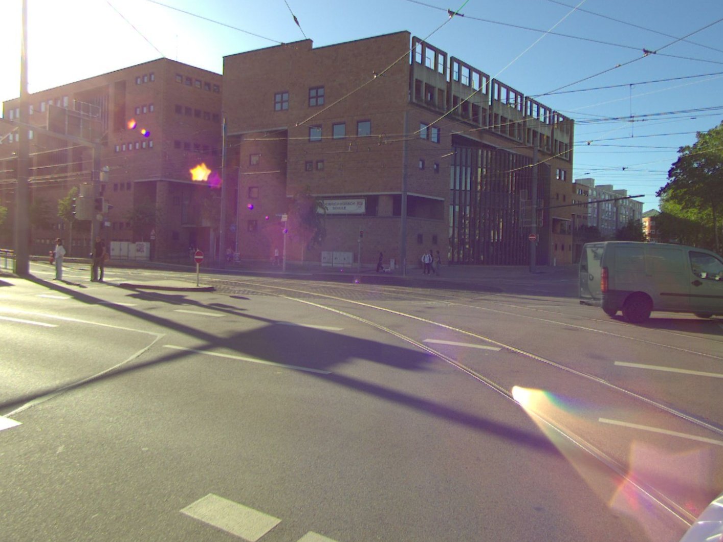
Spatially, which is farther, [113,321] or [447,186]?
[447,186]

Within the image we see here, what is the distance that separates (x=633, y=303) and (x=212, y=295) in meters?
11.0

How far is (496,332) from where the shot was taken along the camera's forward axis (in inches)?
378

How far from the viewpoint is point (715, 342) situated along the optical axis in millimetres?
9135

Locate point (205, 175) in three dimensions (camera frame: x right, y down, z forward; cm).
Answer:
(-1812, -1066, 5724)

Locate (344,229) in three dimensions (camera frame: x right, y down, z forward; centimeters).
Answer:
(-165, -368, 4695)

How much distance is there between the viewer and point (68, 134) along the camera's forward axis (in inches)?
732

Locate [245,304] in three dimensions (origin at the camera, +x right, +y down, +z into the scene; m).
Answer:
(-3.00, 0.84, 12.97)

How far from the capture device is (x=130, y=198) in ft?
182

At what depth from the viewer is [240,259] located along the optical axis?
52296 millimetres

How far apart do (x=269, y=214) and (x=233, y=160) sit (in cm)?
1304

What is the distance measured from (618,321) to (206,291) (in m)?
11.5

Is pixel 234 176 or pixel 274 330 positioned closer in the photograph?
pixel 274 330

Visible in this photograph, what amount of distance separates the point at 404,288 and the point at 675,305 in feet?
31.8

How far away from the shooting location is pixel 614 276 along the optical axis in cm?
1194

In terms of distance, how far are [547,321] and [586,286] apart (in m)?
2.34

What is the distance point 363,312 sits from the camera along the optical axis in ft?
39.1

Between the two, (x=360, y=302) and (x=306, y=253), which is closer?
(x=360, y=302)

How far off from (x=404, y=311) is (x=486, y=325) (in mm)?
2471

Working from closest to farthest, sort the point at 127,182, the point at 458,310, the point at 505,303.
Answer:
the point at 458,310 < the point at 505,303 < the point at 127,182

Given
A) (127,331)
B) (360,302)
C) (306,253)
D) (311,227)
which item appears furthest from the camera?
(306,253)

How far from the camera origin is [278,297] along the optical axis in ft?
48.4

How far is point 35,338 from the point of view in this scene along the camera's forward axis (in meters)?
7.84
